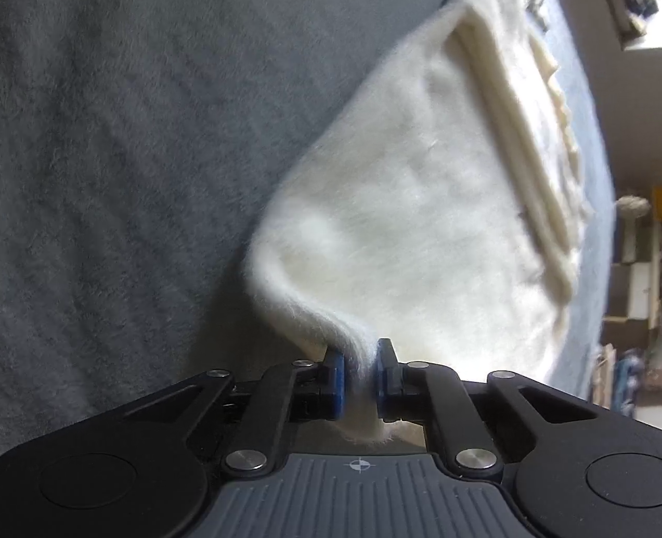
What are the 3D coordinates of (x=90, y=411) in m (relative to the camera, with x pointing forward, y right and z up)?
(0.114, -0.087, -0.051)

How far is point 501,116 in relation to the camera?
0.291 metres

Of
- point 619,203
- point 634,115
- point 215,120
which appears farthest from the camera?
point 634,115

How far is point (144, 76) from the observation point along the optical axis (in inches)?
4.80

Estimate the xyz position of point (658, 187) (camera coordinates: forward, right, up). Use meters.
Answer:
(1.401, 1.621, 0.395)

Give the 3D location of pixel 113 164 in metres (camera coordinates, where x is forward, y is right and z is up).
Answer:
(0.118, -0.077, 0.036)

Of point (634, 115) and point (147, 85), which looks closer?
point (147, 85)

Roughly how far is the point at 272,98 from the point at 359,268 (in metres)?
0.092

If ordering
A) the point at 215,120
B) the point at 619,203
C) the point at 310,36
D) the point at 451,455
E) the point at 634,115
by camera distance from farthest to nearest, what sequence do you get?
the point at 634,115
the point at 619,203
the point at 310,36
the point at 215,120
the point at 451,455

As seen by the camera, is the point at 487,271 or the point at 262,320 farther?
the point at 487,271

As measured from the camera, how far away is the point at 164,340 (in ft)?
0.443

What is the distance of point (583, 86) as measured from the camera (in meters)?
0.752

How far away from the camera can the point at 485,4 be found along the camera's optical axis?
0.835 feet

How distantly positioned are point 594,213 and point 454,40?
2.253ft

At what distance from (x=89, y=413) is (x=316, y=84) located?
0.581 ft

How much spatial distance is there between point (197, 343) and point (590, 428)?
13.3 cm

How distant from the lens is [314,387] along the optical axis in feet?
0.344

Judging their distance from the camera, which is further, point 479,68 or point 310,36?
point 479,68

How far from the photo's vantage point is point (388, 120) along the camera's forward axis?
0.198m

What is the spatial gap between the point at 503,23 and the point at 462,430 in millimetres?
368

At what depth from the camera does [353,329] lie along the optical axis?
0.135m

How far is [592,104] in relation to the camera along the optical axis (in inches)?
32.27

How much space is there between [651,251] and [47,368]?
76.62 inches
